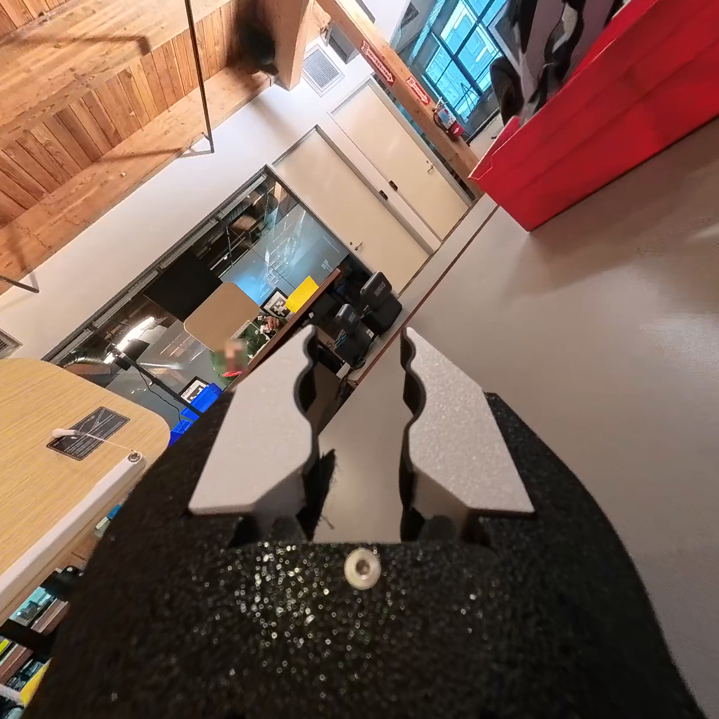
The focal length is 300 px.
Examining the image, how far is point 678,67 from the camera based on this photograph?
23.3 centimetres

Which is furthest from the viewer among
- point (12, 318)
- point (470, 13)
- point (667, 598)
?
point (470, 13)

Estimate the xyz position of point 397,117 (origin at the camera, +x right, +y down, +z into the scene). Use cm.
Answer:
(57.1, -366.8, 457.7)

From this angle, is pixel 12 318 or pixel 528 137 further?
pixel 12 318

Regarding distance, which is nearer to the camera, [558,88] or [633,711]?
[633,711]

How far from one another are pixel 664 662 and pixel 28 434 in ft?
1.64

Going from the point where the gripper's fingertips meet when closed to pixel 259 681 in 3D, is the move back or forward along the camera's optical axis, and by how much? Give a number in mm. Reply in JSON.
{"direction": "back", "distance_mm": 113}

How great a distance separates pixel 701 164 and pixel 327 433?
438mm

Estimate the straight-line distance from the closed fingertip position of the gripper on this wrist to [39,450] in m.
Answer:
0.40

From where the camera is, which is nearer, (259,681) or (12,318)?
(259,681)

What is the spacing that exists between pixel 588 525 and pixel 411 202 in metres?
5.23

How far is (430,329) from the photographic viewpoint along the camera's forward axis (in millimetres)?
406

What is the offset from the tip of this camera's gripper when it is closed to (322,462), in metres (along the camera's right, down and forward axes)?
(-0.046, 0.142, 0.220)

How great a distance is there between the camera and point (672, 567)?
96 mm

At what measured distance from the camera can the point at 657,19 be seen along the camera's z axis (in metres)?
0.22

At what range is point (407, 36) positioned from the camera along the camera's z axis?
14.705 ft

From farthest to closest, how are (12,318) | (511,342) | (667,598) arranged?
1. (12,318)
2. (511,342)
3. (667,598)

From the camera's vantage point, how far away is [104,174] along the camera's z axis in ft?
10.40

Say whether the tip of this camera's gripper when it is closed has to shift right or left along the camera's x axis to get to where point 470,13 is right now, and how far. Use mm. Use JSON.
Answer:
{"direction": "right", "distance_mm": 1511}

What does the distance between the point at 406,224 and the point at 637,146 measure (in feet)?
15.35

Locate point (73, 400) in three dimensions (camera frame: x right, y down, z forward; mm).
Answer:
(-361, 51, 380)

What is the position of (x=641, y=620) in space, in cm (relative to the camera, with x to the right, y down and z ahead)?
(4.4, 4.1, 4.7)

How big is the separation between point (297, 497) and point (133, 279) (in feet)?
13.70

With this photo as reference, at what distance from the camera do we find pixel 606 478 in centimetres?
12.7

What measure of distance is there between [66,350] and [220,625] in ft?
14.35

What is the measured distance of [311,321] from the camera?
1760 millimetres

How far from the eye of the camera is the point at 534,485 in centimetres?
6.7
